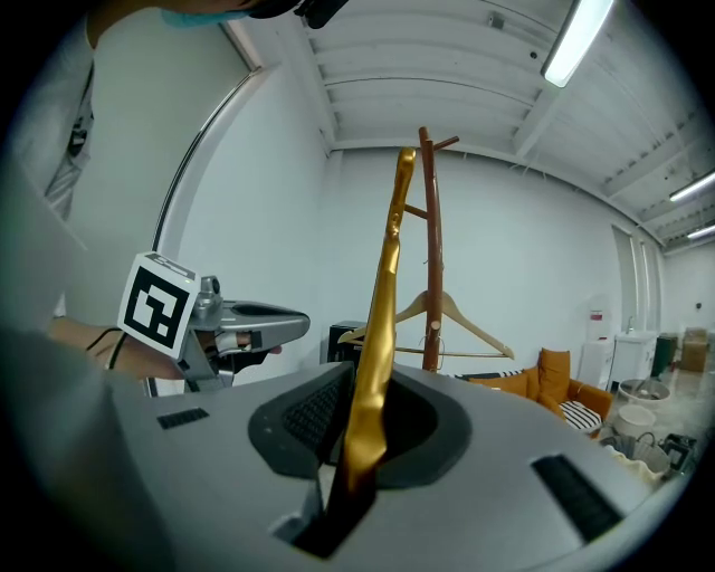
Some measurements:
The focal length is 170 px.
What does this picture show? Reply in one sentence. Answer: A fisheye view from a grey gripper holding a shiny gold object in a white-walled room, with a wooden rack, a hanger, a second gripper device bearing a black-and-white marker, and orange seating in the background.
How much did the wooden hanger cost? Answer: The photo can't tell us what the hanger cost.
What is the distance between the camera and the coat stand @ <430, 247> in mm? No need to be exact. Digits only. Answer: 354
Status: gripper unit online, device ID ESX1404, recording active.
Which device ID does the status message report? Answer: ESX1404
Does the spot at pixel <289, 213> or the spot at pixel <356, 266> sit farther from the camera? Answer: spot at pixel <356, 266>
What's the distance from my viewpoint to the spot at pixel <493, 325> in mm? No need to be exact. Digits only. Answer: 1183
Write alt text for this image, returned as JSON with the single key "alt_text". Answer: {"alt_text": "Wide-angle view from a gripper grasping a gold object, with a wooden rack and hanger behind it in a white room"}
